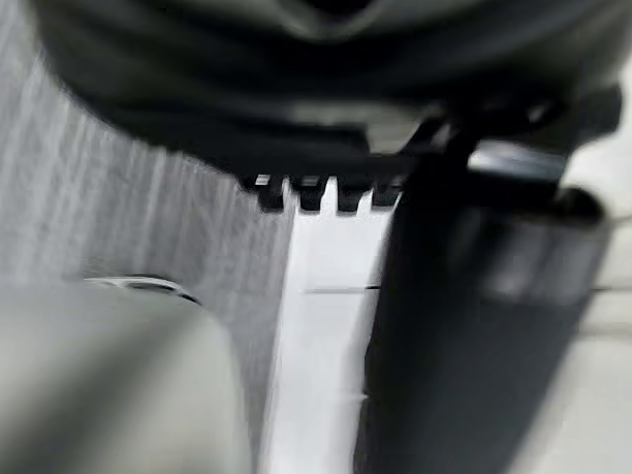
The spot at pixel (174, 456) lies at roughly 15.5 centimetres from the camera.
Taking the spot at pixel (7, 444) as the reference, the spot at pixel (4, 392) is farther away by 2.3 centimetres.
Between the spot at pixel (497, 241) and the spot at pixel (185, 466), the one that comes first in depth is the spot at pixel (497, 241).
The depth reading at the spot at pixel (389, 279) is 6.1 centimetres.
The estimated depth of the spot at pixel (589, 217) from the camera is 4.4 centimetres.
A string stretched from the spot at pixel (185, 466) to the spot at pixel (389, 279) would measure 17.1 centimetres.
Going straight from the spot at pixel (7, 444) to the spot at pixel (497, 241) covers 18.9 centimetres.
